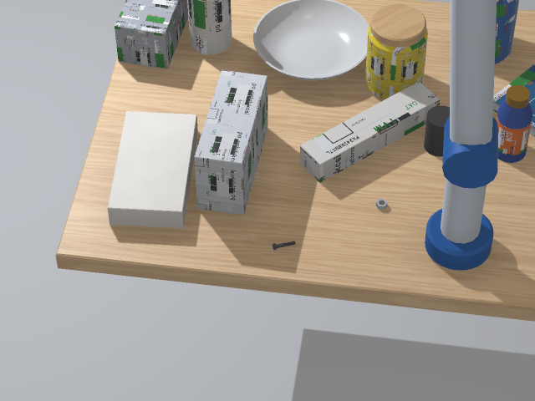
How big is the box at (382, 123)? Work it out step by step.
True size ≈ 20.6 cm
Endpoints: (304, 167), (434, 95)
Size in pixels = √((434 − 304)² + (167 − 95)²) = 149 px
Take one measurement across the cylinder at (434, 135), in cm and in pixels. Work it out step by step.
True size ≈ 6.8 cm
Endpoints: (431, 155), (439, 105)
Size in pixels = √((439 − 431)² + (155 − 105)²) = 51 px
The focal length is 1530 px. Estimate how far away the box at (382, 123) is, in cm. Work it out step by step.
Depth = focal length × true size ÷ size in pixels = 1530 × 20.6 ÷ 149 = 211.5 cm
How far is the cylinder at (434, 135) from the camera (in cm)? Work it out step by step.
Depth = focal length × true size ÷ size in pixels = 1530 × 6.8 ÷ 51 = 204.0 cm
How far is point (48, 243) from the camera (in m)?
2.74
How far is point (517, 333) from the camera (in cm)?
259.8
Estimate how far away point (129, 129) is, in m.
2.02
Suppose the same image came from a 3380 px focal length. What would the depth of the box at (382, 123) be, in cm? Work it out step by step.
Depth = focal length × true size ÷ size in pixels = 3380 × 20.6 ÷ 149 = 467.3 cm
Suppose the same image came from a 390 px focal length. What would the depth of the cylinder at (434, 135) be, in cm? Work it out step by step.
Depth = focal length × true size ÷ size in pixels = 390 × 6.8 ÷ 51 = 52.0 cm
